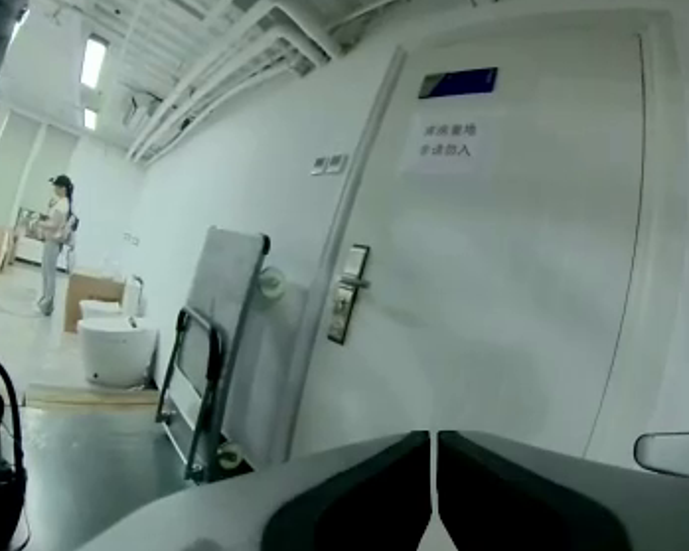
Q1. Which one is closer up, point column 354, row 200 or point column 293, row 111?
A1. point column 354, row 200

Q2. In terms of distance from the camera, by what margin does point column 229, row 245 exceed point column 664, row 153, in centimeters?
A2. 90.6 cm

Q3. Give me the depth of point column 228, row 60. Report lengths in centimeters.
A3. 186.8 cm

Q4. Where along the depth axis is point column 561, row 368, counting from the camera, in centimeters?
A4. 52.5 cm

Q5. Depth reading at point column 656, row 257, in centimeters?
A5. 42.3 cm

